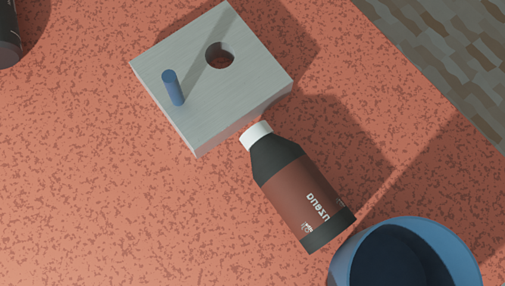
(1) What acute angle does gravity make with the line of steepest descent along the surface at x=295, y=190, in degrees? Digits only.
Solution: 75
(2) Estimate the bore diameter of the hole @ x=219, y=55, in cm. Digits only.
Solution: 2.8
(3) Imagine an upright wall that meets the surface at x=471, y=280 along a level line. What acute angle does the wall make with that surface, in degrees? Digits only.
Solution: 0
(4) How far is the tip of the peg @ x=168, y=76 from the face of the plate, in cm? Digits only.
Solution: 5.3
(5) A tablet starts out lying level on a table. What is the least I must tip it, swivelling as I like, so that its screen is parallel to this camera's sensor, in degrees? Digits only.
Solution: 16
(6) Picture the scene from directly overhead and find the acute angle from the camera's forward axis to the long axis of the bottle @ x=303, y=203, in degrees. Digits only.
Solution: 39
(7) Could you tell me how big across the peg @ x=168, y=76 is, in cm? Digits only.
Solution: 1.2
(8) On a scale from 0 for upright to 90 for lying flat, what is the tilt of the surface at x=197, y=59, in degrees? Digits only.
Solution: 90
